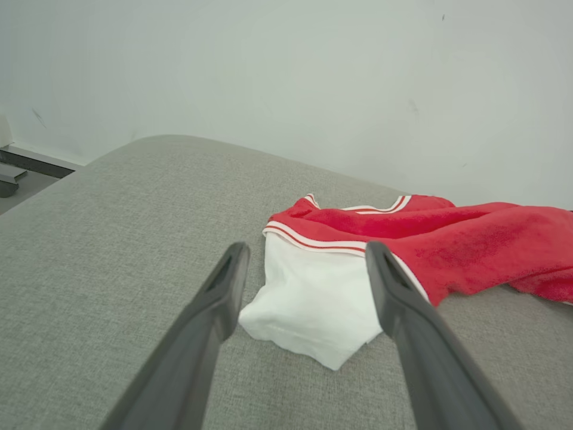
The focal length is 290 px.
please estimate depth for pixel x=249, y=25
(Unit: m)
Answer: roughly 0.593 m
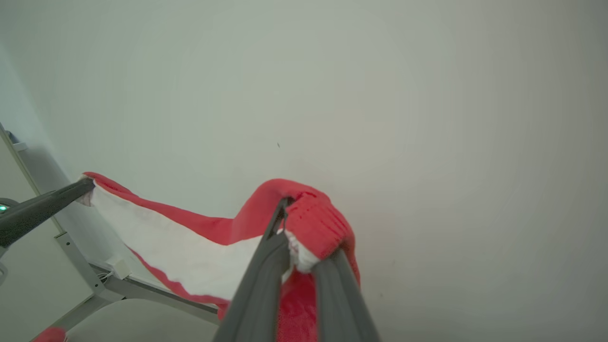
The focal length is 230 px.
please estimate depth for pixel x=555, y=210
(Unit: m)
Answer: roughly 0.287 m
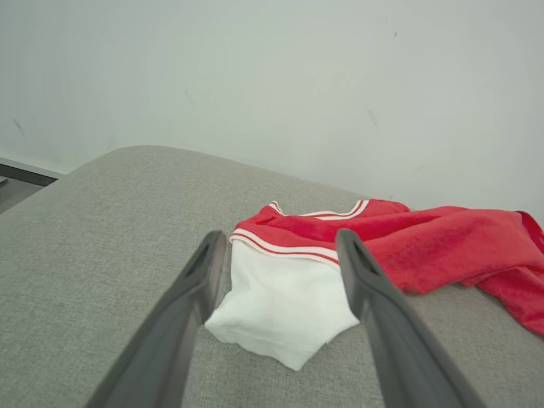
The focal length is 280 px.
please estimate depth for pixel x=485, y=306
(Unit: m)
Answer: roughly 0.257 m
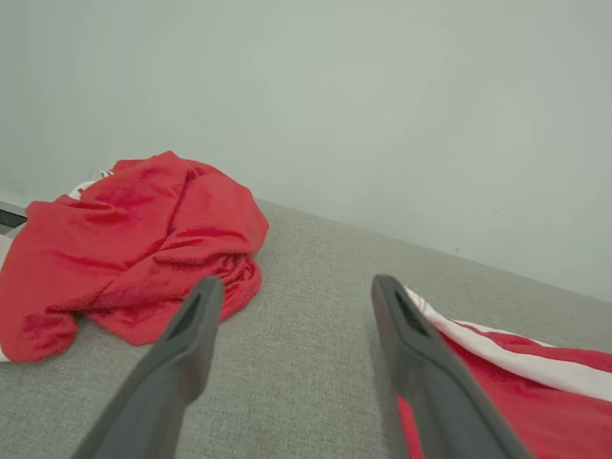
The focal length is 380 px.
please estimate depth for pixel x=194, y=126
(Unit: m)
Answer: roughly 0.705 m
